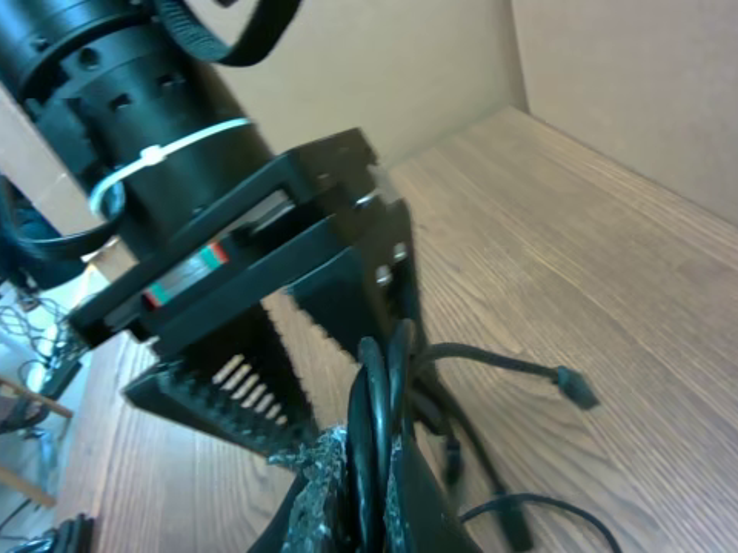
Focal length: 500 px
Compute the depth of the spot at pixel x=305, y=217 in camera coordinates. 13.0 cm
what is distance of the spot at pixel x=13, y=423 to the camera 191.4 cm
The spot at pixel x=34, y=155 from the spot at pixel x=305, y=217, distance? 77.1 cm
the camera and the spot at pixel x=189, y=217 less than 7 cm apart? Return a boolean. false
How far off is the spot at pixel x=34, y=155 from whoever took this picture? 72.4 cm
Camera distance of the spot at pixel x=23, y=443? 215.5 cm
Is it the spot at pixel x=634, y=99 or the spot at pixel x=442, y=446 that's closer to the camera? the spot at pixel x=442, y=446
